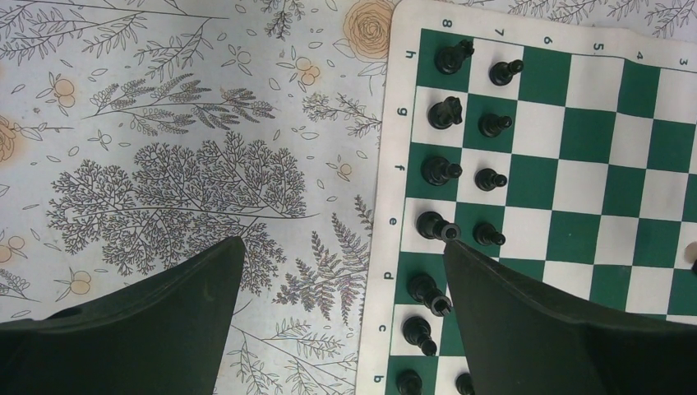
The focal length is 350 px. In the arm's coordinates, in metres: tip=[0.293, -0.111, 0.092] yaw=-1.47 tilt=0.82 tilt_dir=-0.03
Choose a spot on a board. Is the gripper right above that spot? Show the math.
Board: at (591, 211)
Spot straight below the gripper: (328, 222)
Error right in the picture: about 0.193 m
Error up in the picture: about 0.007 m
Picture right, in the arm's axes = (cos(yaw), sin(yaw)) = (cos(-1.47), sin(-1.47)) = (0.101, -0.995)
Picture up, in the arm's axes = (-sin(yaw), cos(yaw)) = (0.995, 0.101)
Move = error right * picture right + error up * picture up = 0.193 * (0.101, -0.995) + 0.007 * (0.995, 0.101) = (0.026, -0.191) m
Goal = tip + move = (0.293, -0.111) + (0.026, -0.191) = (0.319, -0.302) m
Distance to move = sqrt(0.026^2 + (-0.191)^2) = 0.193 m
Lined up (within 0.02 m)? 0.193 >= 0.02, so no
